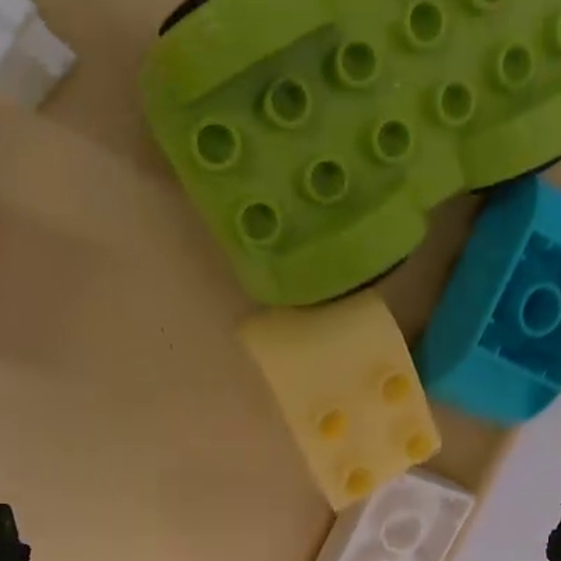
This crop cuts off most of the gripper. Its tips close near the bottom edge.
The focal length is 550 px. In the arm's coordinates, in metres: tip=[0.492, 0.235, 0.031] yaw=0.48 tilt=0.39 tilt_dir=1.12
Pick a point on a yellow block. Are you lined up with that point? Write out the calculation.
Yellow block: at (342, 391)
Going straight down, the gripper lands at: (224, 437)
Gap right in the image ≈ 0.023 m
Gap up in the image ≈ 0.016 m
Image right, in the arm's axes = (cos(yaw), sin(yaw)) = (cos(0.48), sin(0.48)) = (0.887, 0.462)
Image up, in the arm's axes = (-sin(yaw), cos(yaw)) = (-0.462, 0.887)
Move = gap right · image right + gap up · image up = 0.023 · (0.887, 0.462) + 0.016 · (-0.462, 0.887) = (0.013, 0.025) m
New position = tip + move = (0.492, 0.235) + (0.013, 0.025) = (0.505, 0.260) m
Distance to move = √(0.013² + 0.025²) = 0.028 m
Lined up (within 0.02 m)? 0.028 ≥ 0.02, so no
